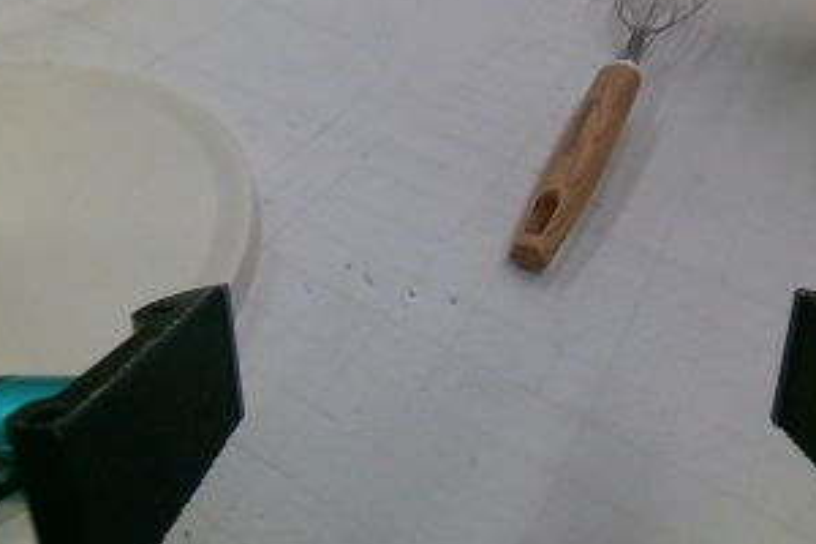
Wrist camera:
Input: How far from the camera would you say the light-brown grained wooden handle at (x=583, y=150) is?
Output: 23.5 centimetres.
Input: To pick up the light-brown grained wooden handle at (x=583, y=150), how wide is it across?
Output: 1.9 centimetres.
